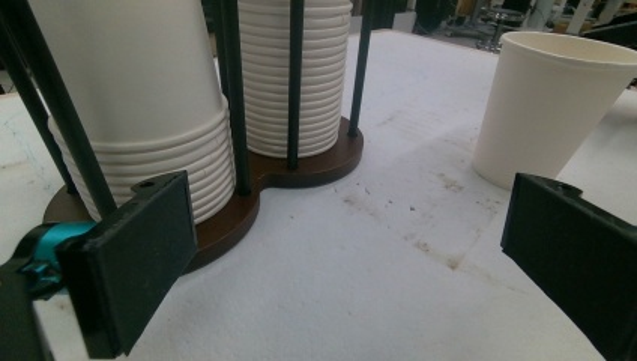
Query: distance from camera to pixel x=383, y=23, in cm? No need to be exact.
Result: 138 cm
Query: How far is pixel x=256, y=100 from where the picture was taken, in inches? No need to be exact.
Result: 8 in
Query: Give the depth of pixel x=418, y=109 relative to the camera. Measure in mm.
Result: 329 mm
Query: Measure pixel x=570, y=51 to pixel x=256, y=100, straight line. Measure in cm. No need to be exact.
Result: 21 cm
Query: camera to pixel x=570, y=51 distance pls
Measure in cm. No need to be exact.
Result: 21 cm
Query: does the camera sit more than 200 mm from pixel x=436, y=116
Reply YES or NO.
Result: YES
